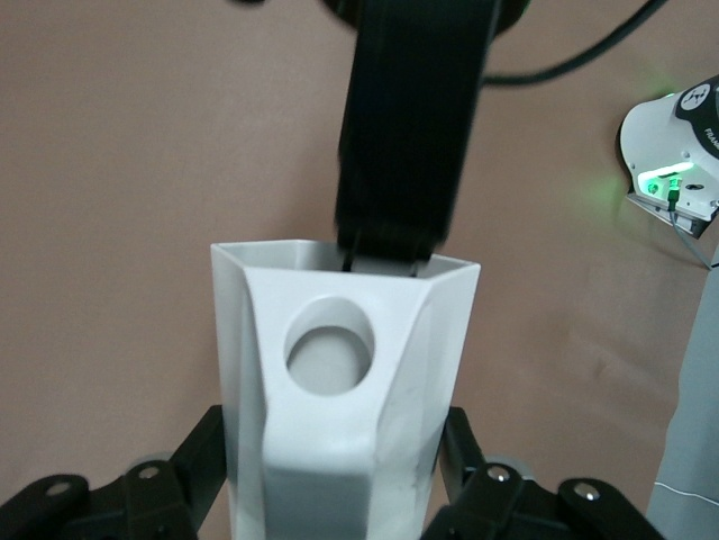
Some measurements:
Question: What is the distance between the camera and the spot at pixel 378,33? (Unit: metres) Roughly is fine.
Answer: 0.11

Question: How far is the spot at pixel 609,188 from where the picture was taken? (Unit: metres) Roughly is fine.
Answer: 0.68

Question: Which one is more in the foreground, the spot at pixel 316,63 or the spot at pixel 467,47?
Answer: spot at pixel 467,47

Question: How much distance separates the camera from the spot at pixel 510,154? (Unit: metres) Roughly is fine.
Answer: 0.64

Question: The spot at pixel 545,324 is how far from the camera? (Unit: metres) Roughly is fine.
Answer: 0.64

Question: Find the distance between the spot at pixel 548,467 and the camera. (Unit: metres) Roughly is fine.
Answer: 0.63

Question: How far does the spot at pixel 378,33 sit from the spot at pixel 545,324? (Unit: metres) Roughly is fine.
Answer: 0.60

